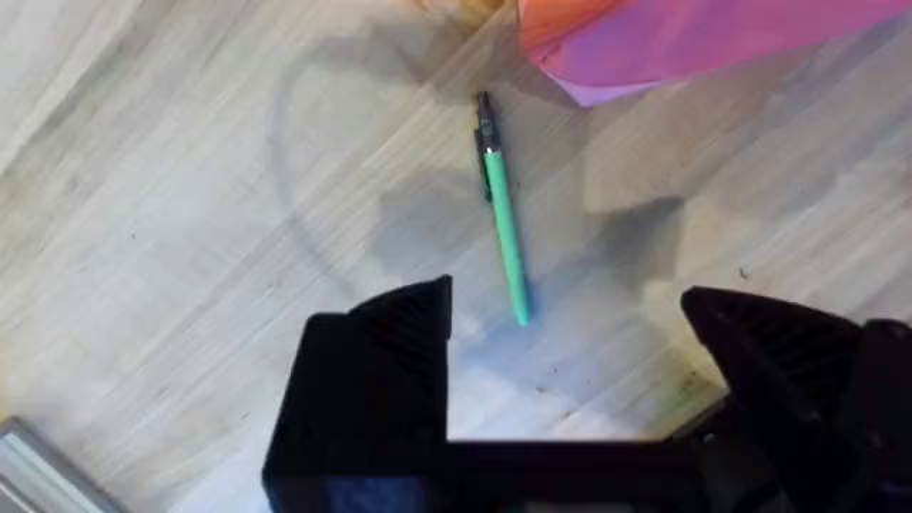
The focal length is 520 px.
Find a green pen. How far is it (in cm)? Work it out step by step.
Location: (502, 220)
Edge pixels: (479, 93), (523, 326)
Apparent span = sqrt((523 - 479)^2 + (326 - 93)^2) = 237 px
Real span ≈ 14.5 cm
Depth = focal length * real span / apparent span = 520 * 14.5 / 237 = 31.8 cm
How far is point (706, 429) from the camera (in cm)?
35.2
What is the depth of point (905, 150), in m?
0.308
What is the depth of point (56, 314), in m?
0.344
